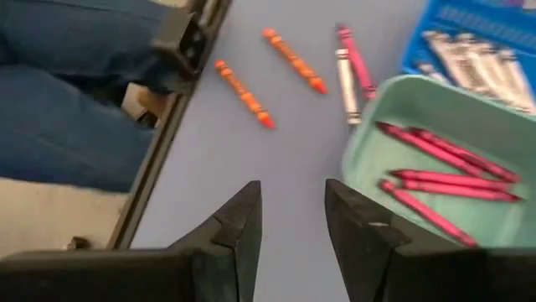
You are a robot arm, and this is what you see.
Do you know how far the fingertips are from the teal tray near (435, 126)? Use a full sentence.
Right now, the teal tray near (435, 126) is 7.3 in from the gripper tips.
